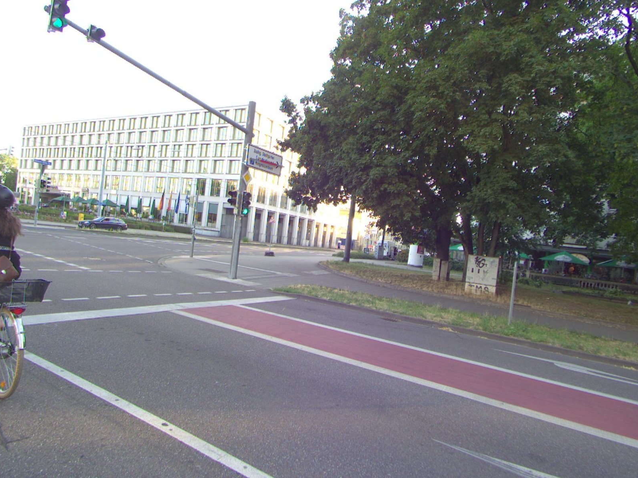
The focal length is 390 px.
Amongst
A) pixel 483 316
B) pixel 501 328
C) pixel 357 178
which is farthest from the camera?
pixel 357 178

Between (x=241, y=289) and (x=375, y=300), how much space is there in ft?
14.0

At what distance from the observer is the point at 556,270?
1634 inches

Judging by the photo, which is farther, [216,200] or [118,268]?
[216,200]

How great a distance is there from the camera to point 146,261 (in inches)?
674

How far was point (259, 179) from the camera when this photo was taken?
237 feet

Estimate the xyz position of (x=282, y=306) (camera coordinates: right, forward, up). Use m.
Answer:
(-0.94, 10.06, -1.67)

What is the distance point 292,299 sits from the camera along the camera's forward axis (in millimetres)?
11612

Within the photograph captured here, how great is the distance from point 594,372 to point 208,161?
2830 inches

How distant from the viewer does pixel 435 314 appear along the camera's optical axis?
11.1 m

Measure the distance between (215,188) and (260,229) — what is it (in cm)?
1107

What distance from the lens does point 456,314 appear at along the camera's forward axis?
11.8 m

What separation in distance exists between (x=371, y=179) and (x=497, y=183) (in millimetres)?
4065

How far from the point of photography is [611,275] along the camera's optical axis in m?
42.9

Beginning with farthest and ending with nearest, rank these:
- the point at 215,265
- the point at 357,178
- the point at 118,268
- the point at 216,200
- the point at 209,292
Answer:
the point at 216,200, the point at 215,265, the point at 357,178, the point at 118,268, the point at 209,292

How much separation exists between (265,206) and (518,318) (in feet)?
213

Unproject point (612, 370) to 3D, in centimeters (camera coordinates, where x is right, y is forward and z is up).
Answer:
(557, 768, -242)

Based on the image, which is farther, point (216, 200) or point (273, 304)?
point (216, 200)

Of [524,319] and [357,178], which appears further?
[357,178]

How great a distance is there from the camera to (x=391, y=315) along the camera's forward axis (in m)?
10.6

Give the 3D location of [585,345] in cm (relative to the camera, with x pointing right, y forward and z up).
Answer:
(611, 923, -234)

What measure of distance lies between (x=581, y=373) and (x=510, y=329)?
2.75 metres

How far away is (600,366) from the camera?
26.0ft
